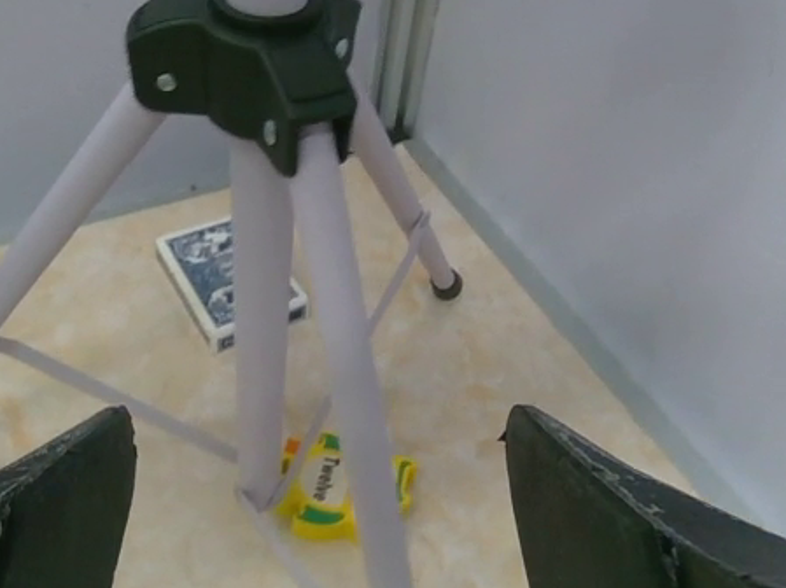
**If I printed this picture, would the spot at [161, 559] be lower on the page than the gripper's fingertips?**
yep

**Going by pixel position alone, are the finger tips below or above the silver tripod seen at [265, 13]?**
below

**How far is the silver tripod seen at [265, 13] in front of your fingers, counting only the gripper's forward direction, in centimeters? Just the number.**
8.5

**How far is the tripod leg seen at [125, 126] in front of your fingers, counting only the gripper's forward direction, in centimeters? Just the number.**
8.8

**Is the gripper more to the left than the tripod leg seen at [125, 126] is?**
nope

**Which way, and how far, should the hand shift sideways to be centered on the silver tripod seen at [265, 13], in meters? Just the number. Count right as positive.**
-0.013

